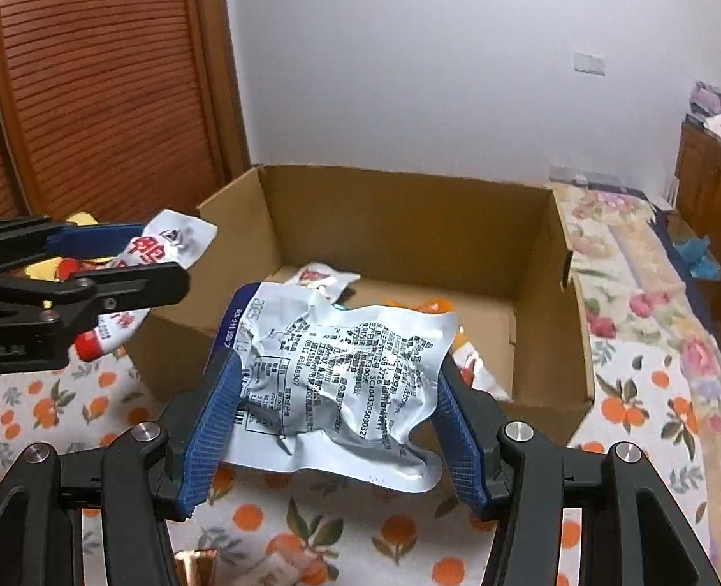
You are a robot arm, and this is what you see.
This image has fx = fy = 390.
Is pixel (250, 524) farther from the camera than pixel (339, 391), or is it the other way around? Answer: Pixel (250, 524) is more distant.
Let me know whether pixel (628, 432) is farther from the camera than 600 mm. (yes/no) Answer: No.
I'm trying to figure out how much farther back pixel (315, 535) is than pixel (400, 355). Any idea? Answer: Roughly 106 mm.
